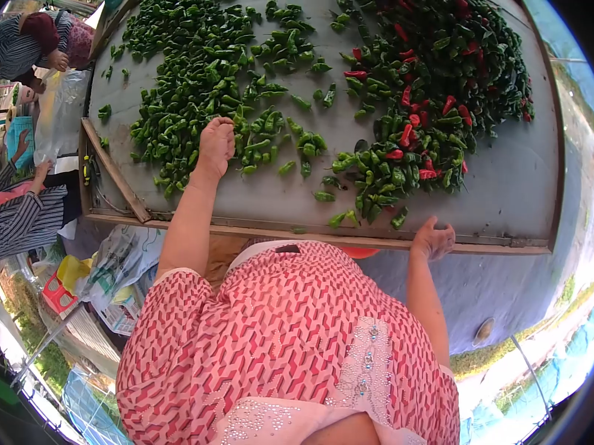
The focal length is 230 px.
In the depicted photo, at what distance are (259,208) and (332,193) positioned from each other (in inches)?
7.38

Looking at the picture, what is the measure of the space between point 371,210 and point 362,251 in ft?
1.927

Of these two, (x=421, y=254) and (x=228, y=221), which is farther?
(x=228, y=221)

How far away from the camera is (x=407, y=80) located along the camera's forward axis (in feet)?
1.394

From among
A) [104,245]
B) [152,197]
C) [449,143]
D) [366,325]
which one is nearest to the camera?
[366,325]

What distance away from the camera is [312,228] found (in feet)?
1.890

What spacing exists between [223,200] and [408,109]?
52.8 centimetres

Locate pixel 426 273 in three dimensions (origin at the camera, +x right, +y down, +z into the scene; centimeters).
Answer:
(28.7, 11.0, 43.3)

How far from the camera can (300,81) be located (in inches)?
19.00

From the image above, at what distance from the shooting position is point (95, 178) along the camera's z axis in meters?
0.638

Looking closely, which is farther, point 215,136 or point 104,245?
point 104,245

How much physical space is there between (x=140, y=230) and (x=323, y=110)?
3.593 feet

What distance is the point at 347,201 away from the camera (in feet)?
1.776

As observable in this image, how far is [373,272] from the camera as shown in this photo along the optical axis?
56.70 inches

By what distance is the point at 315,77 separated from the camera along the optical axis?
472 millimetres

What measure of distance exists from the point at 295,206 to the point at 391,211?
242 mm

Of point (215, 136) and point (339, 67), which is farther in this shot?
point (339, 67)

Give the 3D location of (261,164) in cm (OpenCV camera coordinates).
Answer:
(-8.6, -14.1, 54.1)

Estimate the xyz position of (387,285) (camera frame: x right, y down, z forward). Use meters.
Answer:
(0.678, 0.466, 1.564)

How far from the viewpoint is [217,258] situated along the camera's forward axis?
1144 millimetres

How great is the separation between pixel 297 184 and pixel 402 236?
0.303 meters

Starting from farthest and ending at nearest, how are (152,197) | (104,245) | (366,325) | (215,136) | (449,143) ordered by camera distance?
(104,245)
(152,197)
(449,143)
(215,136)
(366,325)

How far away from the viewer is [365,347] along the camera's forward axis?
0.198 metres
